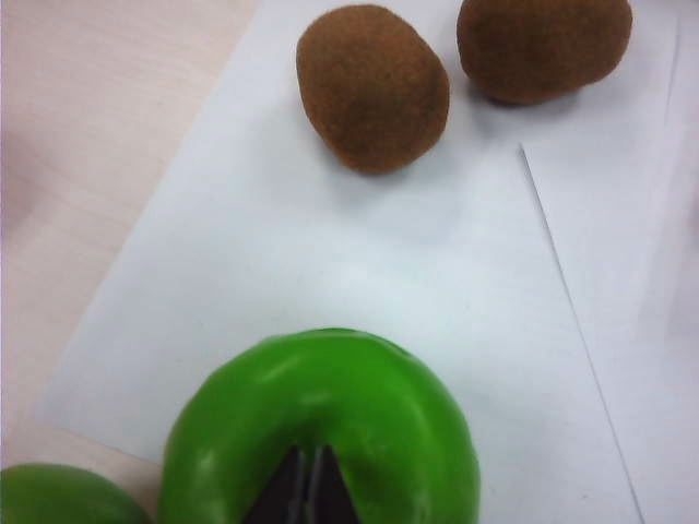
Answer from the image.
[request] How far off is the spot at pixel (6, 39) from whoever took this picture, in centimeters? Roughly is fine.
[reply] ~27 centimeters
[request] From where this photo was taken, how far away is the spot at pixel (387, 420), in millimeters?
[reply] ~112 millimeters
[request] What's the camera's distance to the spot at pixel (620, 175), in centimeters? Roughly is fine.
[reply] ~22 centimeters
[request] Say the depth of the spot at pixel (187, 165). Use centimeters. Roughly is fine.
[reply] ~23 centimeters
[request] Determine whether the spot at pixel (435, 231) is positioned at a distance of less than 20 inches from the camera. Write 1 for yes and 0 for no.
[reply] 1
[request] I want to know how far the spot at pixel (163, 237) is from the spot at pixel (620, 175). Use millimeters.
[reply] ~200 millimeters
